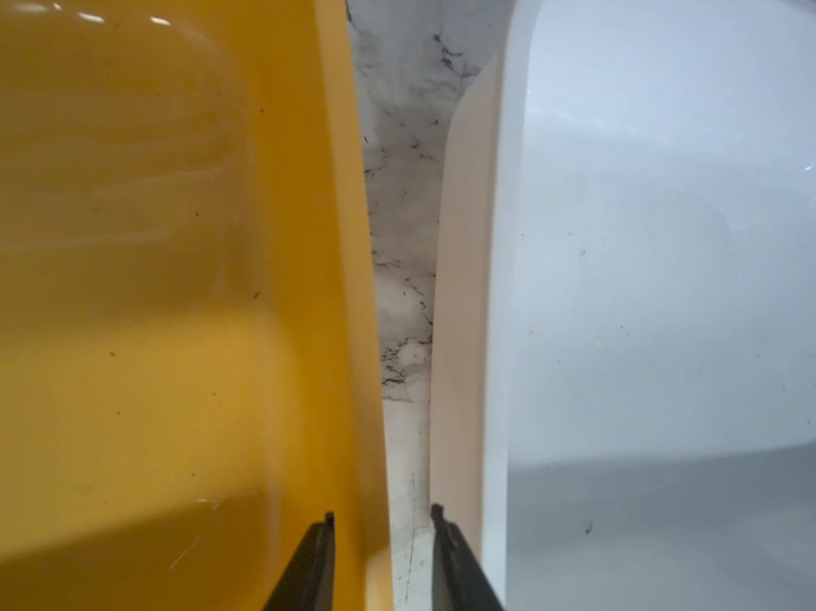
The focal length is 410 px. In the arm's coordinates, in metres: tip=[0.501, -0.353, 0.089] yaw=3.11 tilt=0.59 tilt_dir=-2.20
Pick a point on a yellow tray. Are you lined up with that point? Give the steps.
Yellow tray: at (82, 372)
Where the gripper would land: (373, 538)
Gap right in the picture ≈ -0.077 m
Gap up in the picture ≈ 0.033 m
Picture right, in the arm's axes = (cos(yaw), sin(yaw)) = (cos(3.11), sin(3.11)) = (-1.000, 0.032)
Picture up, in the arm's axes = (-sin(yaw), cos(yaw)) = (-0.032, -1.000)
Move = gap right × picture right + gap up × picture up = -0.077 × (-1.000, 0.032) + 0.033 × (-0.032, -1.000) = (0.076, -0.035) m
New position = tip + move = (0.501, -0.353) + (0.076, -0.035) = (0.577, -0.388) m
Length of the move = √(0.076² + (-0.035)²) = 0.084 m
Lined up (within 0.02 m)? 0.084 ≥ 0.02, so no
